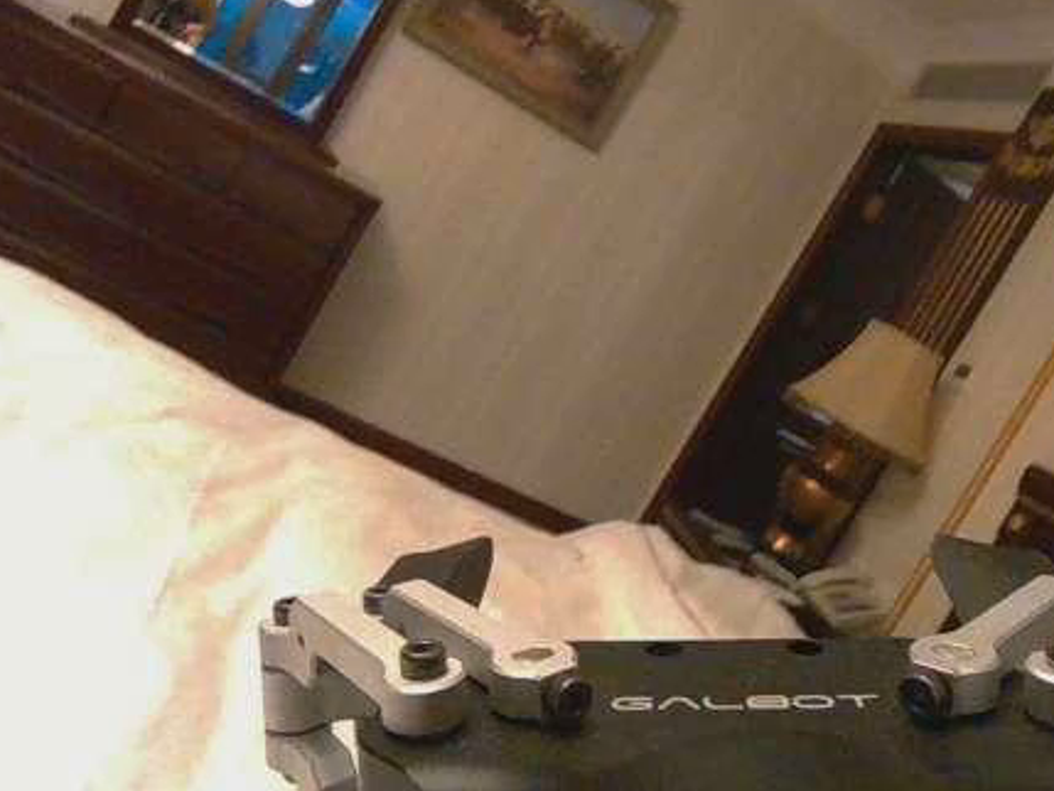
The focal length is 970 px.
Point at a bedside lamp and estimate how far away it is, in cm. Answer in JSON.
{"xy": [873, 389], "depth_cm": 253.6}
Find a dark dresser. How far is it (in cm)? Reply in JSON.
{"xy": [45, 148], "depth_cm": 254.9}
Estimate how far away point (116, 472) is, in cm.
105.7
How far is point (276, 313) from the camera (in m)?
2.85
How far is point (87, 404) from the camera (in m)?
1.17
